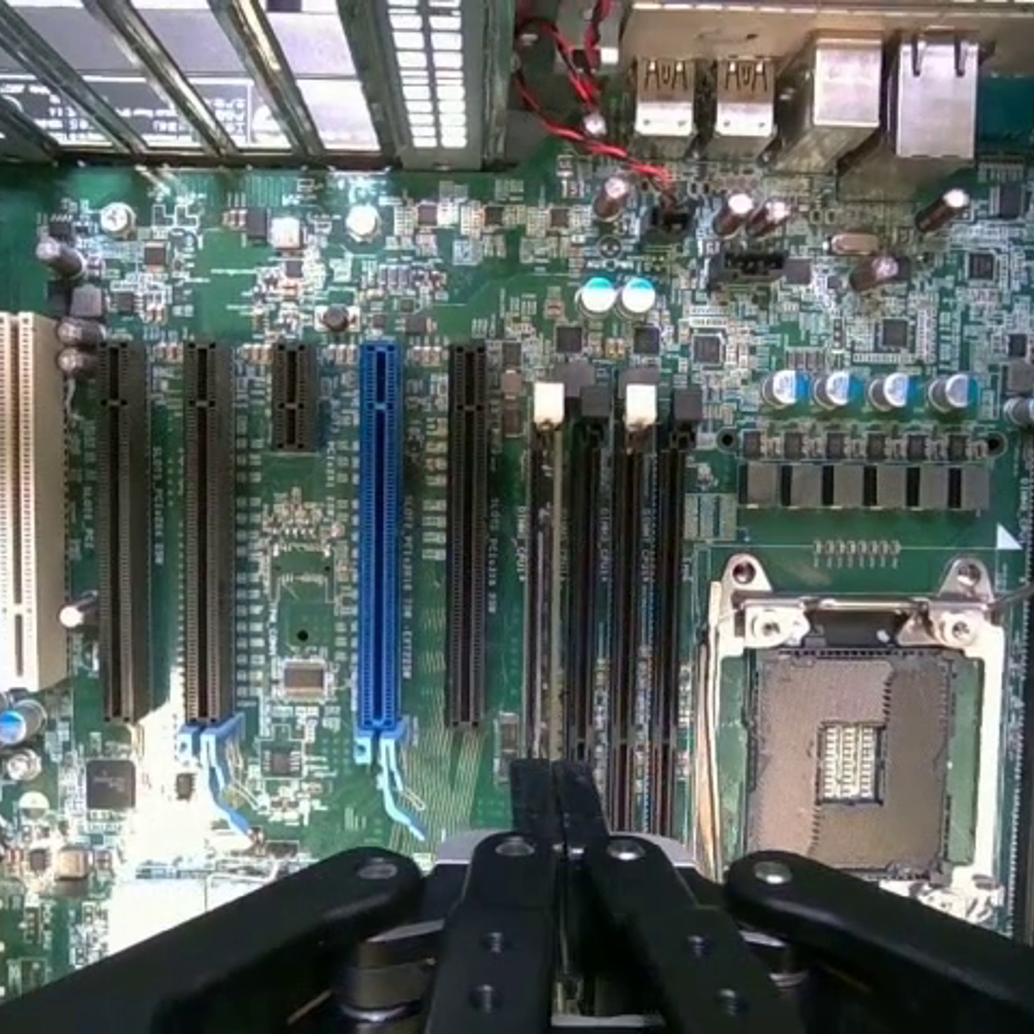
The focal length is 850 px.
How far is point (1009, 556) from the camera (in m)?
0.21
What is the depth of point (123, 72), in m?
0.16
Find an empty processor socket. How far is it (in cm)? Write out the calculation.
Position in the image: (854, 744)
Endpoints: (752, 752), (945, 765)
Size in pixels = √((945 − 752)² + (765 − 752)²) = 193 px
True size ≈ 4.9 cm
Depth = focal length × true size ÷ size in pixels = 850 × 4.9 ÷ 193 = 21.6 cm
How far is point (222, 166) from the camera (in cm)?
20.1
